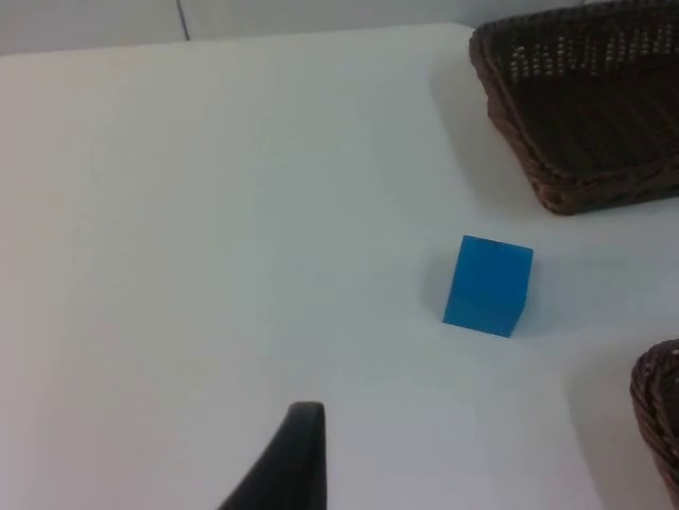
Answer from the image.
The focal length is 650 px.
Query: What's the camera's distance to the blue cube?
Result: 442 mm, roughly.
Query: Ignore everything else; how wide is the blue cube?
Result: Somewhere near 50 mm.
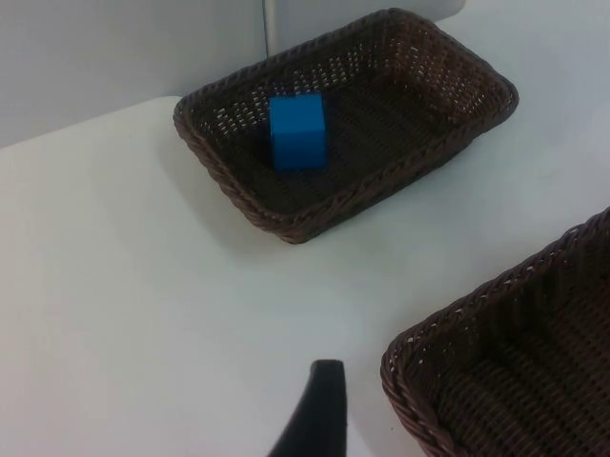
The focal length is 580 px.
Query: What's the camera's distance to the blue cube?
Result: 529 mm, roughly.
